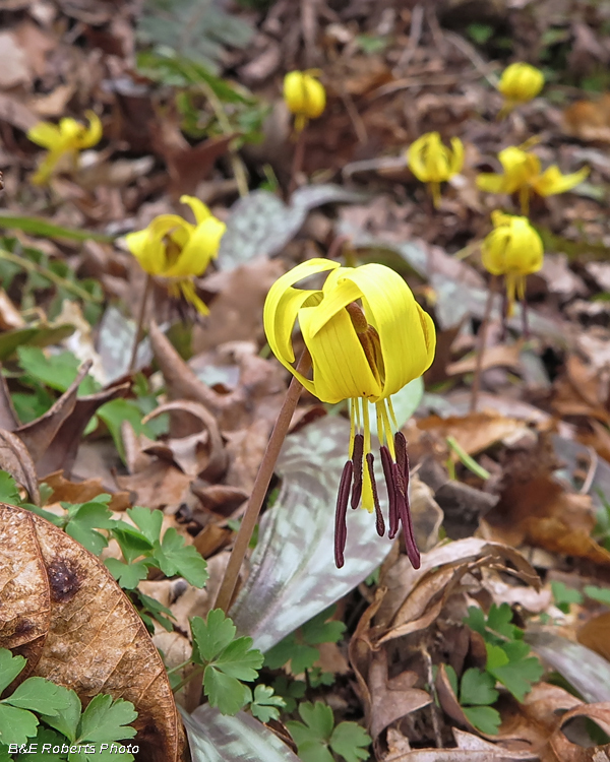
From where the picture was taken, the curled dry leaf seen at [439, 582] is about 22.5 cm away.
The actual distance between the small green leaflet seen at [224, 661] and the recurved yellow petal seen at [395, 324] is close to 7.7 cm.
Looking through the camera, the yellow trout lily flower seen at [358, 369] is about 16.7 cm away.
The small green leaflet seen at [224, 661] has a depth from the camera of 18.7 cm.
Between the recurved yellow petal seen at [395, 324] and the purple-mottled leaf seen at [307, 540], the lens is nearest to the recurved yellow petal.
